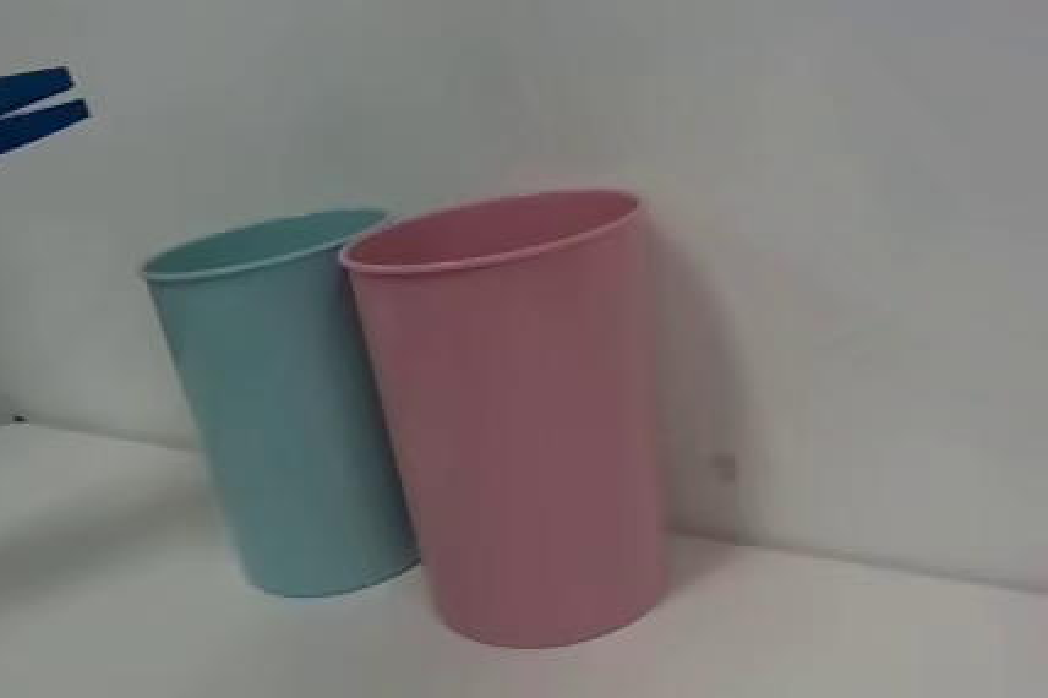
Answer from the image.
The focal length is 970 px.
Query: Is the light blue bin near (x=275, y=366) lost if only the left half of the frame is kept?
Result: no
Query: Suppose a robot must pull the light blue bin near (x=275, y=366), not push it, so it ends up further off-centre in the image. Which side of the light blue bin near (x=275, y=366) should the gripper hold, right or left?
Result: left
